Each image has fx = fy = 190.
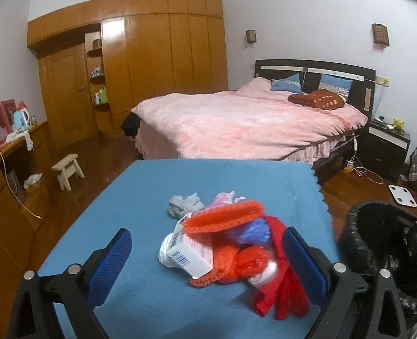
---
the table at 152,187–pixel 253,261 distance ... 351 mm
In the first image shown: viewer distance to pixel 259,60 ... 2562 mm
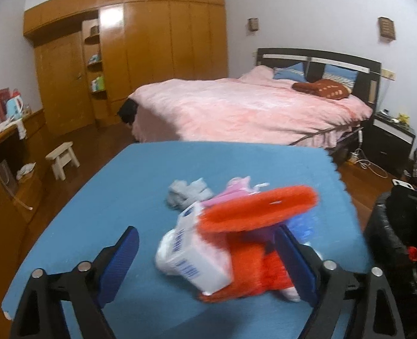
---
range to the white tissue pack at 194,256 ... 140 mm
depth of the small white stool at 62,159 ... 1362 mm
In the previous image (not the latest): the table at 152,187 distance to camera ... 482 mm
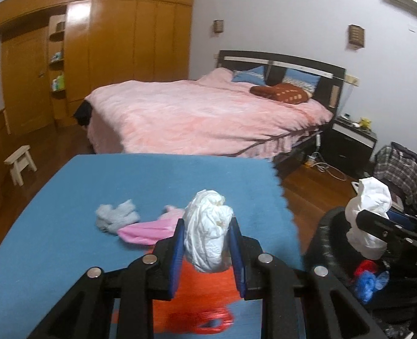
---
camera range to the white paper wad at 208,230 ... 103 mm
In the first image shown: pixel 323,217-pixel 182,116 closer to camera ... pixel 323,217
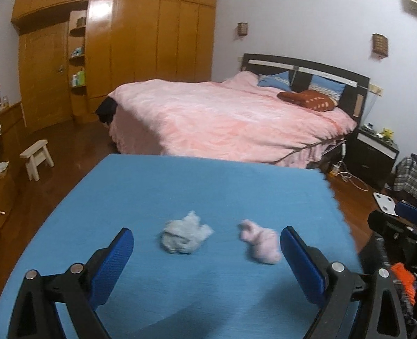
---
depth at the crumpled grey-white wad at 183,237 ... 221 mm
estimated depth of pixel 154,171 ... 414 mm
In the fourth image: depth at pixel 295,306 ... 169 mm
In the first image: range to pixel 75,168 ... 1546 mm
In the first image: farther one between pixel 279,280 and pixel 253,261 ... pixel 253,261
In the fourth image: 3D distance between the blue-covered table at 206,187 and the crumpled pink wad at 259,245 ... 178 mm
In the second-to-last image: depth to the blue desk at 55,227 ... 250 mm
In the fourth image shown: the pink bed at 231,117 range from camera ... 712 mm
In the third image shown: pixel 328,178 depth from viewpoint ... 1399 mm
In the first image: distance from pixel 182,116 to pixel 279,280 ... 843 mm
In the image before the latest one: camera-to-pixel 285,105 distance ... 1315 mm
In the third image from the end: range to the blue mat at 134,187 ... 364 mm
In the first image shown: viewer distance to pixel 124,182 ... 513 mm
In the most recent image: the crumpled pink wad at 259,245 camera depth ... 227 mm
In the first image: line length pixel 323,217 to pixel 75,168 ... 2012 mm
